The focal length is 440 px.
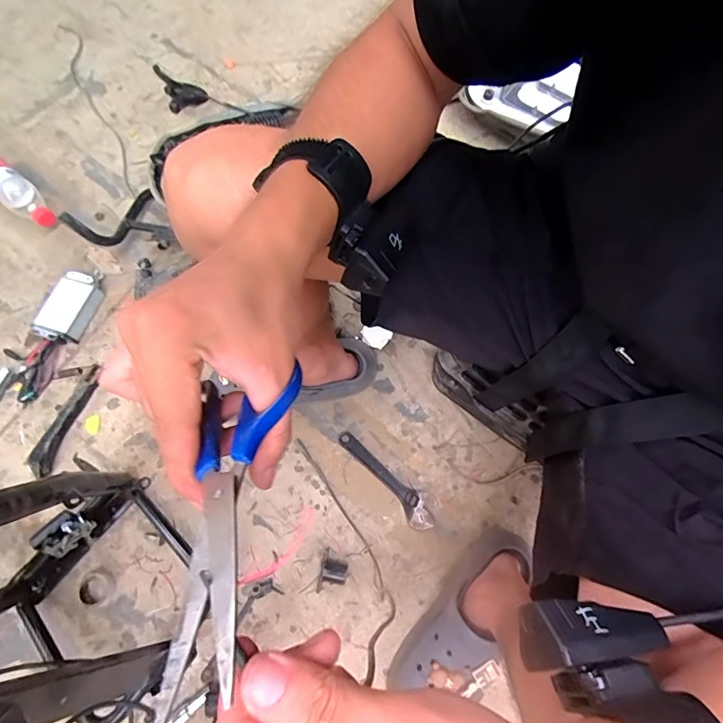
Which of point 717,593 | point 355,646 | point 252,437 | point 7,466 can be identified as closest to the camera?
point 252,437

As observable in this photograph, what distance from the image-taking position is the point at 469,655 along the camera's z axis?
0.547 m

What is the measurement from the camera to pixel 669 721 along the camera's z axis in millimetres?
171

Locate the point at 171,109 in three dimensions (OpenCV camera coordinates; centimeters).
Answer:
(-38.6, -51.4, 91.8)

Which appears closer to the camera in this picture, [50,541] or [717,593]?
[717,593]

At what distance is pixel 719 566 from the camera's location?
26.1 cm

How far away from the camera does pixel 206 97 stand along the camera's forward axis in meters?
0.923

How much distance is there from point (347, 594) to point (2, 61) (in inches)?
46.86

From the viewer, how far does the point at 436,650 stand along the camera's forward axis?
55.9cm

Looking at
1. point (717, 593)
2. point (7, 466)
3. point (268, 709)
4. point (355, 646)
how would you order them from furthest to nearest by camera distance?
point (7, 466)
point (355, 646)
point (717, 593)
point (268, 709)

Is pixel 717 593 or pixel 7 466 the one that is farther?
pixel 7 466

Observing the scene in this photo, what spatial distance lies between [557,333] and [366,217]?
0.676 ft

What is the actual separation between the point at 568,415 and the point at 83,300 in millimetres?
789

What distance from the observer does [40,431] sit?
734 millimetres

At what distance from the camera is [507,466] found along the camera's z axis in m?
0.686

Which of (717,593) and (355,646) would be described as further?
(355,646)

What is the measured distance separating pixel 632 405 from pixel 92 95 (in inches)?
43.73

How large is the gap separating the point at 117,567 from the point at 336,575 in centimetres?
32.9

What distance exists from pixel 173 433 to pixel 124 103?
982 mm

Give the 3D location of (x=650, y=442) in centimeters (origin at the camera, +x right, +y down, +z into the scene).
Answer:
(22.3, 6.3, 33.2)

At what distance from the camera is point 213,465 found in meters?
0.200

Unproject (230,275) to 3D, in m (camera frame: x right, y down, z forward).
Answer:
(-0.063, -0.041, 0.215)

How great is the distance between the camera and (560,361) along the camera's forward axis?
0.386m
